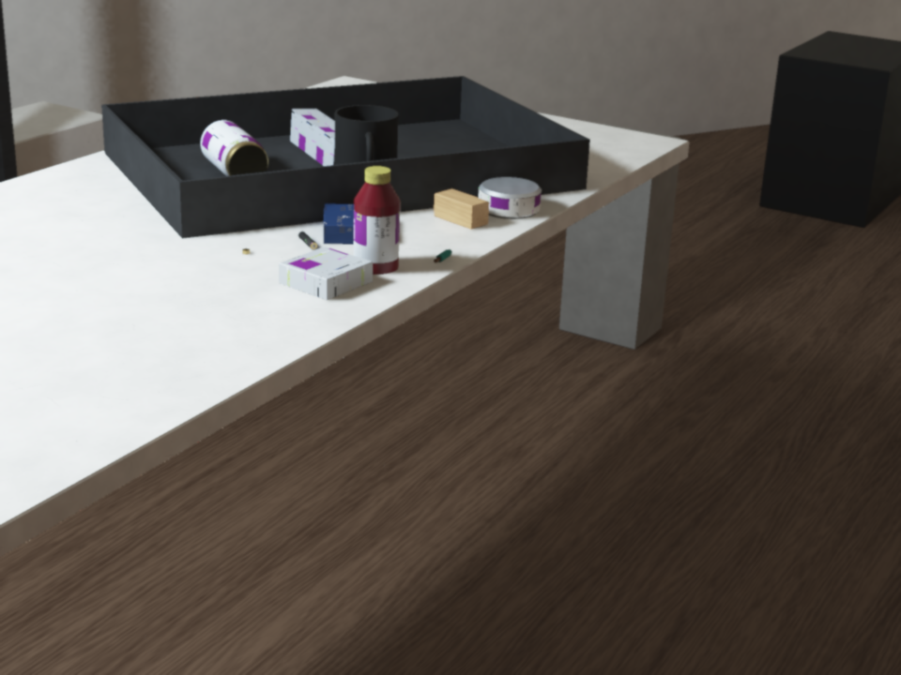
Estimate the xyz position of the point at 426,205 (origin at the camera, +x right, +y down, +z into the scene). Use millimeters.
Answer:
(-33, -181, 1935)

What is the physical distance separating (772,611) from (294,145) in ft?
4.248

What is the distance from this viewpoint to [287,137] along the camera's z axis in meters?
2.224

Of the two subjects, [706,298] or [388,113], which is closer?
[388,113]

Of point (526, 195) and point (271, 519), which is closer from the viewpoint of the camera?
point (526, 195)

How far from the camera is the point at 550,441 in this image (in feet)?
10.840

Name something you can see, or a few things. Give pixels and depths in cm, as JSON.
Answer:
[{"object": "block", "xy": [461, 209], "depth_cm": 186.7}]

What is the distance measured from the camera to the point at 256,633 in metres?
2.576

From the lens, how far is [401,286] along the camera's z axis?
1.673 meters

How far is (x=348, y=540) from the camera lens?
2.875 m

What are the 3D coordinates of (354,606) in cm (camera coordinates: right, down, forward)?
(-18.1, 50.7, 266.5)

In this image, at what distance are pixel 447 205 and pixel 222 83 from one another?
3051mm

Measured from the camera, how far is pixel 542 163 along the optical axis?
6.541 ft

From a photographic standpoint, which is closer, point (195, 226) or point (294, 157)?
point (195, 226)

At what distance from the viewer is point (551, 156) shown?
1996 millimetres

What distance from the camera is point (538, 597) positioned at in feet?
8.904

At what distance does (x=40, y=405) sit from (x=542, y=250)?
10.561 feet

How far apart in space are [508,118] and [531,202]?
1.130ft
